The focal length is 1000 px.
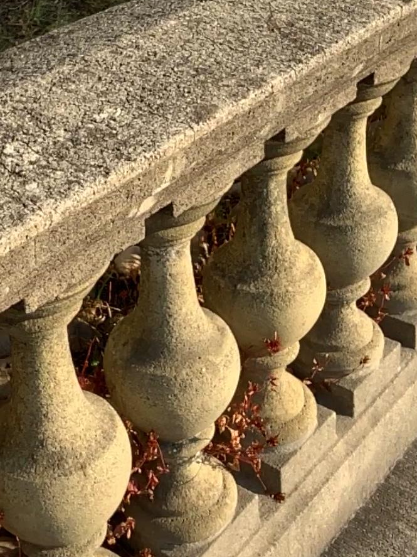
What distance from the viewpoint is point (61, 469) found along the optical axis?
1.27m

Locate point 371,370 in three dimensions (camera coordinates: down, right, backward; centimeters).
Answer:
(18, 31, -198)

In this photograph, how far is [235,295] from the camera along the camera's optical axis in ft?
5.30

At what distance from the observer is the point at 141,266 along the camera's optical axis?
1.41 metres

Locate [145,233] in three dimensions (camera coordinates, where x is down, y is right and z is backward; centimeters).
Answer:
(-6, -8, -134)

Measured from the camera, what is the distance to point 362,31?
130 cm

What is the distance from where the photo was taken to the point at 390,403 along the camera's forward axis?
6.71 ft

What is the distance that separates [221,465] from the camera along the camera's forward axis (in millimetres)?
1736

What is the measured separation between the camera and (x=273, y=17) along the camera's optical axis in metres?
1.25

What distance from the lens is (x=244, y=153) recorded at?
127cm

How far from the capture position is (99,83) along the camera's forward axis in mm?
1090

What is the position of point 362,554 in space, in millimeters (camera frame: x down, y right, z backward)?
(500, 279, -1907)
